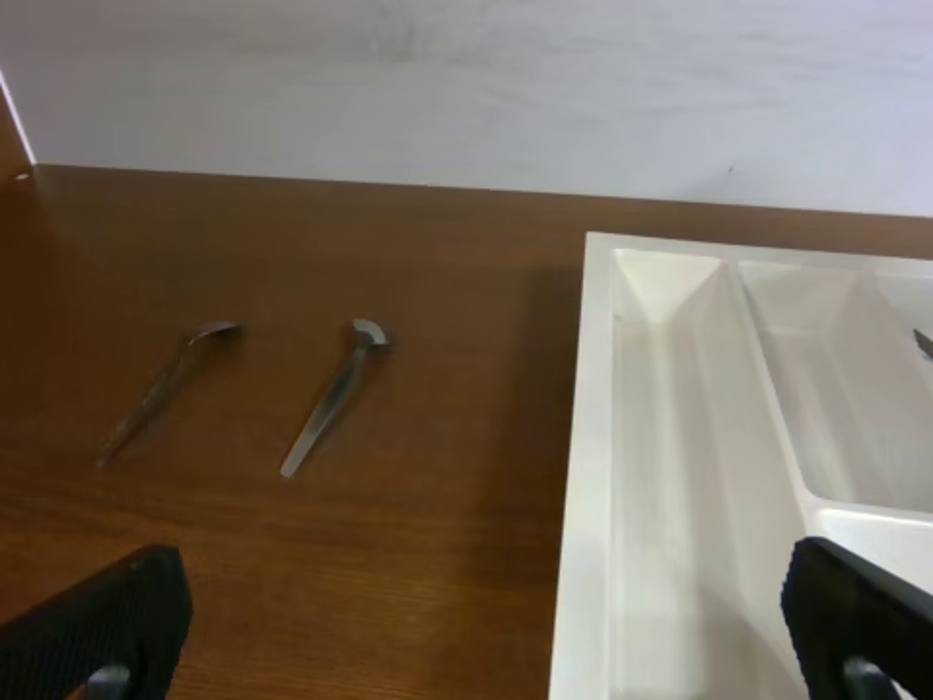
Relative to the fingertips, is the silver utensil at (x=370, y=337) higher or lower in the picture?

Higher.

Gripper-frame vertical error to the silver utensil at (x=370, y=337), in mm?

Down by 101 millimetres.

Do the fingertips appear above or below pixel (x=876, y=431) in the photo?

Below.

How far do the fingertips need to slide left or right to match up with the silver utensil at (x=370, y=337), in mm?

Left by 80 millimetres.

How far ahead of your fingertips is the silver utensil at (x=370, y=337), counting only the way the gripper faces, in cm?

Around 30.4 centimetres.

